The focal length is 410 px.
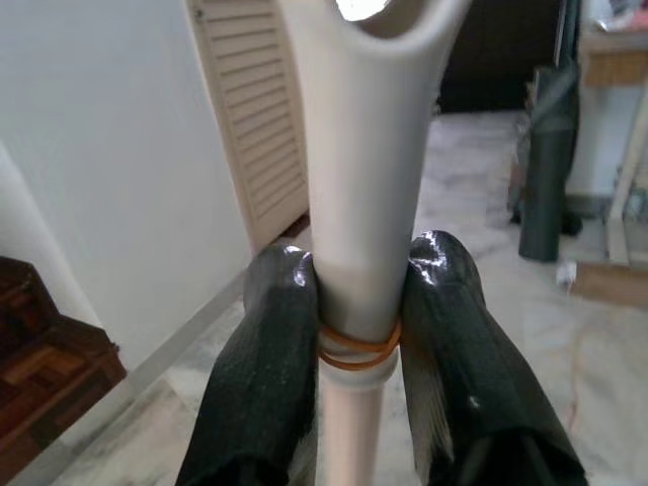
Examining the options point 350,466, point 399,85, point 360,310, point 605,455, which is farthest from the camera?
point 605,455

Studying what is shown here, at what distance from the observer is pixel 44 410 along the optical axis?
934 mm

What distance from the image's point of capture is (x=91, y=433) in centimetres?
103.8

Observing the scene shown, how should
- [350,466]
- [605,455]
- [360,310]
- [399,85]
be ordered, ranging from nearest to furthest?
[399,85] → [360,310] → [350,466] → [605,455]

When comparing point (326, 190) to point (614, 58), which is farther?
point (614, 58)

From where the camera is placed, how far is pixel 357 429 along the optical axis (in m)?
0.12

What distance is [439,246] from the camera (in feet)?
0.31

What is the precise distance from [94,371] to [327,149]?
46.79 inches

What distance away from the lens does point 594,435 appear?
89.8 cm

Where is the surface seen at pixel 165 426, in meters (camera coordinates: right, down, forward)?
(-0.419, 0.477, 1.056)

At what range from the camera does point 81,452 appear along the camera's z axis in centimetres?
101.7

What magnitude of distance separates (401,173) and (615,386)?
119.3 centimetres

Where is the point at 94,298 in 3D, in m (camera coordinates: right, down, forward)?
(-0.581, 0.141, 1.019)

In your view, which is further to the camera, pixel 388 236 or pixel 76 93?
pixel 76 93

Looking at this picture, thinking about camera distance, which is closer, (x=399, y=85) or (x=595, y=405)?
(x=399, y=85)

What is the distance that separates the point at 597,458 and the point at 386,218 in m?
1.07

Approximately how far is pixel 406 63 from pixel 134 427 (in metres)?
1.24

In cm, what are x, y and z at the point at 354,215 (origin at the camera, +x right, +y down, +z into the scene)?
(0.5, -0.5, 7.2)

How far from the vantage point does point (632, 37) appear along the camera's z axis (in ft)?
3.28

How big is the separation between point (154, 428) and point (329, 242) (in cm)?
117.8

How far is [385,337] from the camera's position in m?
0.09

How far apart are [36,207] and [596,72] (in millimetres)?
1398

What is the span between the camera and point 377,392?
110 mm
